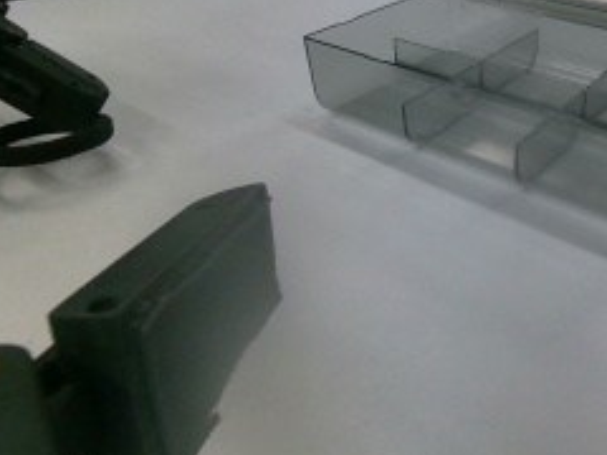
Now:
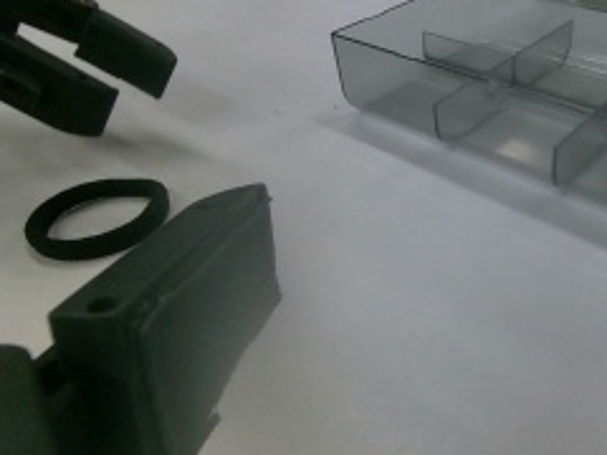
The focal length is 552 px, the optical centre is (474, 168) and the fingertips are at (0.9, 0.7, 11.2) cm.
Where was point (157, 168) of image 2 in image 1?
[130, 167]
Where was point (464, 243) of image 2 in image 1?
[431, 237]
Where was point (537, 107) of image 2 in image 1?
[503, 109]
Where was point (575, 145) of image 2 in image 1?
[537, 144]
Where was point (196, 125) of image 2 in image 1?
[169, 125]
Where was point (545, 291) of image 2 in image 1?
[507, 280]
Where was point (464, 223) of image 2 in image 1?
[431, 219]
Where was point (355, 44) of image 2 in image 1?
[326, 46]
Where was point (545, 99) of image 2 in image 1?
[510, 103]
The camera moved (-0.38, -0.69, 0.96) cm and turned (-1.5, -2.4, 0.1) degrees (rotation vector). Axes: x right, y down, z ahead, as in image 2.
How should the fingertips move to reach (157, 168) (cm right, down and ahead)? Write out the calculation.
Match in image 1: (130, 167)
Lens distortion: small
Corrected for the turn = (130, 167) rotated by (1.5, 2.4, -0.1) degrees = (161, 153)
Shift in y = 153 - 168 = -15 px
Pixels from centre = 153 - 168 = -15 px
Depth = (focal length * move down - pixels from centre * move ahead) / shift = (552 * (-0.69) - (-15) * 0.96) / (-15) = (-380.88 - (-14.4)) / (-15) = -366.48 / (-15) = 24.4 cm
Right of the camera = (x - centre x) * depth / focal length = (157 - 474) * 24.4 / 552 = -14.0 cm
Down from the camera = (y - centre y) * depth / focal length = (168 - 168) * 24.4 / 552 = 0.0 cm
Offset = (right, down, depth) - fingertips = (-14.0, 0.0, 24.4) - (0.9, 0.7, 11.2) = (-14.9, -0.7, 13.2) cm
Would the fingertips close on that exact spot? no
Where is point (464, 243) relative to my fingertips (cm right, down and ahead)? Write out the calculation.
Match in image 1: (431, 237)
Lens distortion: small
Corrected for the turn = (431, 237) rotated by (1.5, 2.4, -0.1) degrees = (454, 222)
Shift in y = 222 - 243 = -21 px
Pixels from centre = 222 - 168 = 54 px
Depth = (focal length * move down - pixels from centre * move ahead) / shift = (552 * (-0.69) - 54 * 0.96) / (-21) = (-380.88 - 51.84) / (-21) = -432.72 / (-21) = 20.6 cm
Right of the camera = (x - centre x) * depth / focal length = (464 - 474) * 20.6 / 552 = -0.4 cm
Down from the camera = (y - centre y) * depth / focal length = (243 - 168) * 20.6 / 552 = 2.8 cm
Offset = (right, down, depth) - fingertips = (-0.4, 2.8, 20.6) - (0.9, 0.7, 11.2) = (-1.3, 2.1, 9.4) cm
Would the fingertips close on that exact spot? no
